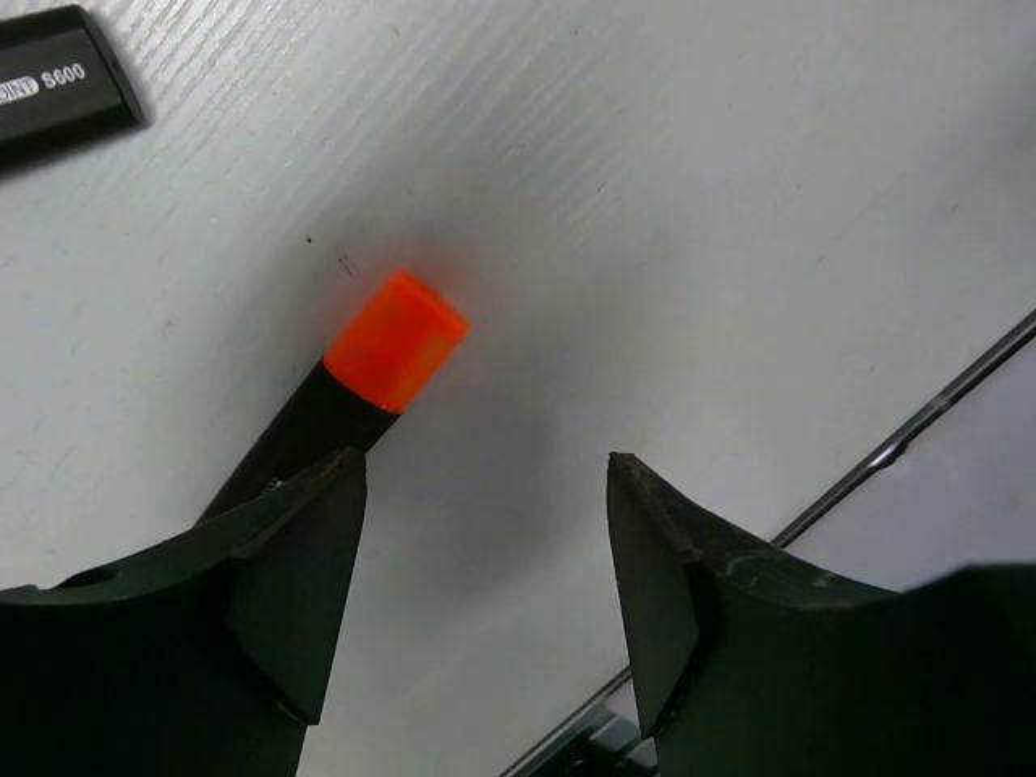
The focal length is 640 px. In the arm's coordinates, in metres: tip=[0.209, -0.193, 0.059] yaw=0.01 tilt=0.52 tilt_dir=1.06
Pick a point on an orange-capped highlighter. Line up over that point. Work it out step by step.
Orange-capped highlighter: pixel (394, 340)
Spot straight below the gripper: (444, 382)
Gap right in the picture ≈ -0.016 m
Gap up in the picture ≈ 0.021 m
Picture right, in the arm's axes = (cos(yaw), sin(yaw)) = (cos(0.01), sin(0.01)) = (1.000, 0.010)
Picture up, in the arm's axes = (-sin(yaw), cos(yaw)) = (-0.010, 1.000)
Move = gap right × picture right + gap up × picture up = -0.016 × (1.000, 0.010) + 0.021 × (-0.010, 1.000) = (-0.016, 0.021) m
New position = tip + move = (0.209, -0.193) + (-0.016, 0.021) = (0.193, -0.172) m
Distance to move = √((-0.016)² + 0.021²) = 0.026 m
Lined up to begin with (within 0.02 m)? 0.026 ≥ 0.02, so no
